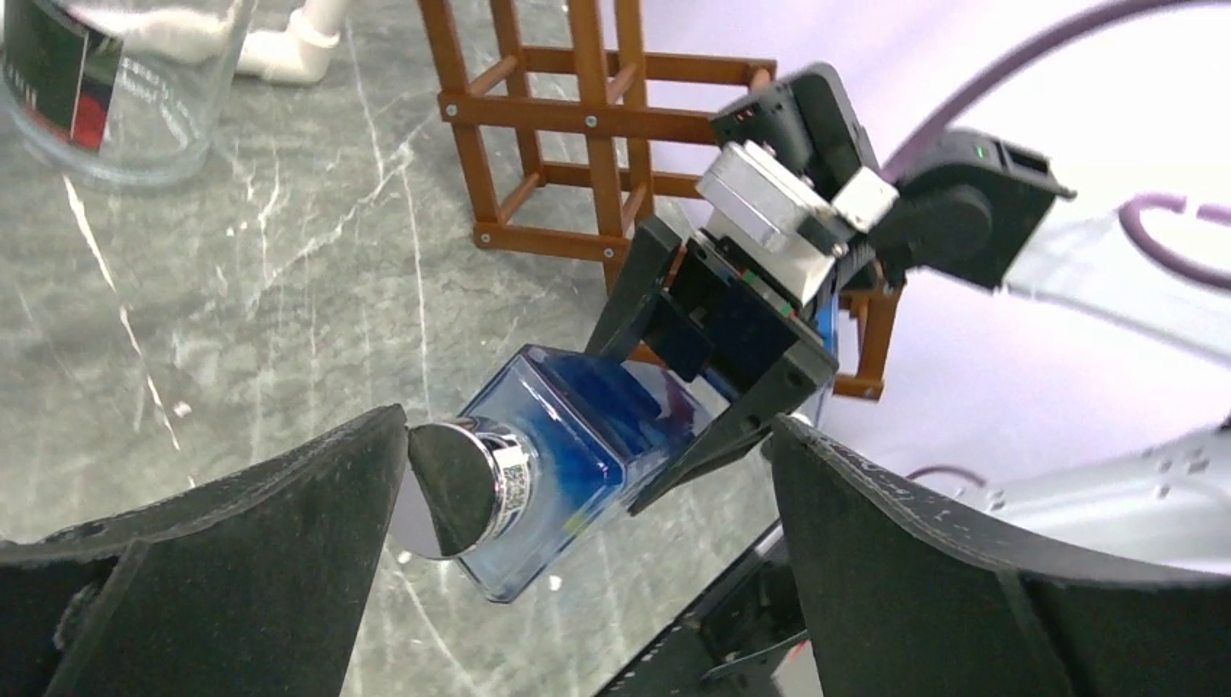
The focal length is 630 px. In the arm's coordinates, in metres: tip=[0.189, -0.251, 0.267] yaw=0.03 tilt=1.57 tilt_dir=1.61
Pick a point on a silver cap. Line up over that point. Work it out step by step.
Silver cap: at (463, 497)
Going straight down, the gripper lands at: (533, 460)
Gap right in the picture ≈ -0.016 m
Gap up in the picture ≈ -0.016 m
Picture right, in the arm's axes = (cos(yaw), sin(yaw)) = (cos(0.03), sin(0.03)) = (1.000, 0.030)
Picture up, in the arm's axes = (-sin(yaw), cos(yaw)) = (-0.030, 1.000)
Move = gap right · picture right + gap up · picture up = -0.016 · (1.000, 0.030) + (-0.016) · (-0.030, 1.000) = (-0.016, -0.016) m
Goal = tip + move = (0.189, -0.251) + (-0.016, -0.016) = (0.173, -0.267) m
Distance to move = √((-0.016)² + (-0.016)²) = 0.023 m
Lined up before the move (within 0.02 m)? 0.023 ≥ 0.02, so no
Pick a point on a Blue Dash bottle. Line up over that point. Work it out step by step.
Blue Dash bottle: at (575, 424)
Going straight down, the gripper lands at: (533, 460)
Gap right in the picture ≈ 0.014 m
Gap up in the picture ≈ 0.018 m
Picture right, in the arm's axes = (cos(yaw), sin(yaw)) = (cos(0.03), sin(0.03)) = (1.000, 0.030)
Picture up, in the arm's axes = (-sin(yaw), cos(yaw)) = (-0.030, 1.000)
Move = gap right · picture right + gap up · picture up = 0.014 · (1.000, 0.030) + 0.018 · (-0.030, 1.000) = (0.013, 0.018) m
Goal = tip + move = (0.189, -0.251) + (0.013, 0.018) = (0.202, -0.233) m
Distance to move = √(0.013² + 0.018²) = 0.022 m
Lined up before the move (within 0.02 m)? 0.022 ≥ 0.02, so no
